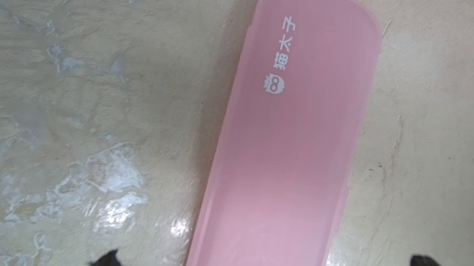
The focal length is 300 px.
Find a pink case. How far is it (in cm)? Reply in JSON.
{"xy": [296, 110], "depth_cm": 15.7}
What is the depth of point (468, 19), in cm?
20.0
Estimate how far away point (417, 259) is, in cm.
9.5
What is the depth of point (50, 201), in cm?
15.1
